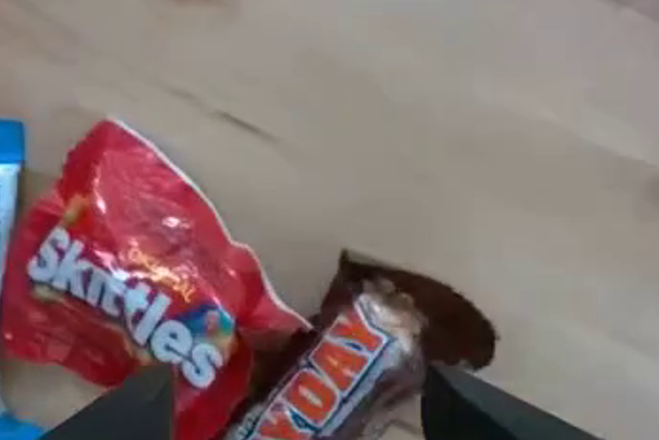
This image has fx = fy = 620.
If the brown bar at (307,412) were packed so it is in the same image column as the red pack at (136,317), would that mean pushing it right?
no
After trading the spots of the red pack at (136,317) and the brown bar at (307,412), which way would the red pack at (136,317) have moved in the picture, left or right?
right
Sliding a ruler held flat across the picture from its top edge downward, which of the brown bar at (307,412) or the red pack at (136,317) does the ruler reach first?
the red pack
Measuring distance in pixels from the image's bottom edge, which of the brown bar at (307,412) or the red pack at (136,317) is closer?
the brown bar
